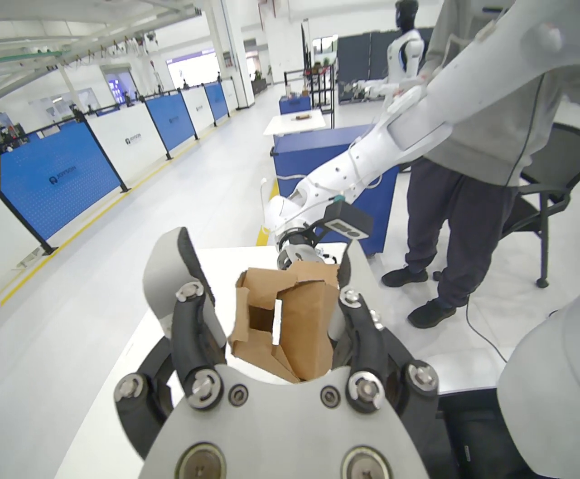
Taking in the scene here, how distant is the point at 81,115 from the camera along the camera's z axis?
2.538 metres

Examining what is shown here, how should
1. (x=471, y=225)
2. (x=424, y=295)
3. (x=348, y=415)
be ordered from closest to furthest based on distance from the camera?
(x=348, y=415) < (x=471, y=225) < (x=424, y=295)

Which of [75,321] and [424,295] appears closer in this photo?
[424,295]

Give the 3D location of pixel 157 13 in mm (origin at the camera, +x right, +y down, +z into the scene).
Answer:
(-2873, -5308, 4510)

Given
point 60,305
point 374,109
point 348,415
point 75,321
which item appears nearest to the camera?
point 348,415

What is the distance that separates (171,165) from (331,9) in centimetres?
564.8

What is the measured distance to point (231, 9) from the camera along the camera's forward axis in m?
4.898

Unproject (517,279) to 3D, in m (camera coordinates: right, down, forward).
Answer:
(1.386, 0.205, 1.179)

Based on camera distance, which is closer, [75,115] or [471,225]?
[471,225]

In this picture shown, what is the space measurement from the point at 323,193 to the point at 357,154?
0.103 meters

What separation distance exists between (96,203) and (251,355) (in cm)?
382.6

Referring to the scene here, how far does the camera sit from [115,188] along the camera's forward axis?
10.198 feet

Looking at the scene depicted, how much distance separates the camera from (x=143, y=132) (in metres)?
3.478

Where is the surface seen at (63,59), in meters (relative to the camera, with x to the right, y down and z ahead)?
(-5.088, -4.286, 4.389)

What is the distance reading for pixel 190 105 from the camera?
4.606m

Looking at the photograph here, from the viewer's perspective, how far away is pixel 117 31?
4673 millimetres

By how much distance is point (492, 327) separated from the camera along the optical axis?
1016mm

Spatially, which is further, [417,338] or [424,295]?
[424,295]

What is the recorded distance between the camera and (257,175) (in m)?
2.847

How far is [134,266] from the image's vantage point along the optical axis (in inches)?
71.03

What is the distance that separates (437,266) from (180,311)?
1.629 m

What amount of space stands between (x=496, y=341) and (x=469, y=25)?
1265 millimetres

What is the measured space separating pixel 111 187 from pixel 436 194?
12.219 ft
